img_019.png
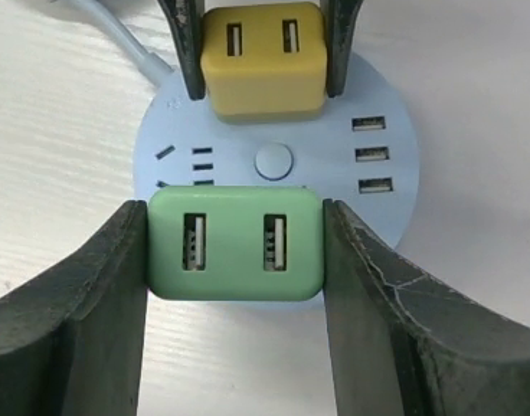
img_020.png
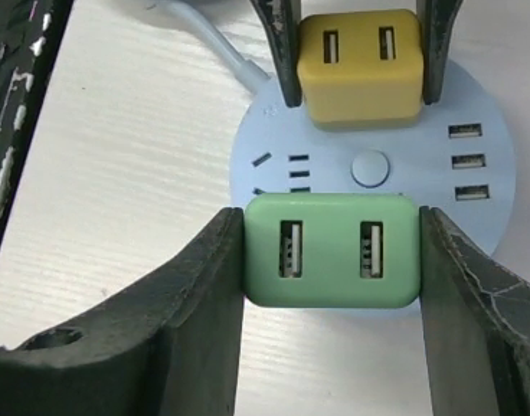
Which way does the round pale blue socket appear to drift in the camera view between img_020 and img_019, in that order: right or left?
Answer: left
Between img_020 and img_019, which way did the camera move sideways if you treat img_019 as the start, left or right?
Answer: left
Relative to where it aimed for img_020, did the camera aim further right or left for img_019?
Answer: right
